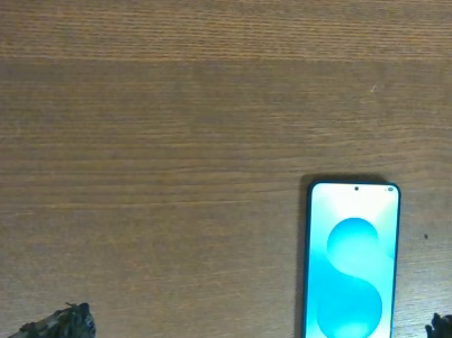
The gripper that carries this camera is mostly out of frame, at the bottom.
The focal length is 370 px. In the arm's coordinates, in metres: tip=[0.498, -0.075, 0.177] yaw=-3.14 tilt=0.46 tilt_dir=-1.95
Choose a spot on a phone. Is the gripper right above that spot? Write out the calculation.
Phone: pixel (353, 209)
Spot straight below the gripper: (222, 239)
Offset right in the picture: about 0.101 m
Offset up in the picture: about 0.023 m
Picture right, in the arm's axes = (cos(yaw), sin(yaw)) = (cos(-3.14), sin(-3.14)) = (-1.000, -0.002)
Picture up, in the arm's axes = (-sin(yaw), cos(yaw)) = (0.002, -1.000)
Move = offset right * picture right + offset up * picture up = 0.101 * (-1.000, -0.002) + 0.023 * (0.002, -1.000) = (-0.101, -0.023) m
Target = tip + move = (0.498, -0.075) + (-0.101, -0.023) = (0.397, -0.098) m
Length of the move = sqrt((-0.101)^2 + (-0.023)^2) = 0.104 m
Lined up (within 0.02 m)? 0.104 >= 0.02, so no
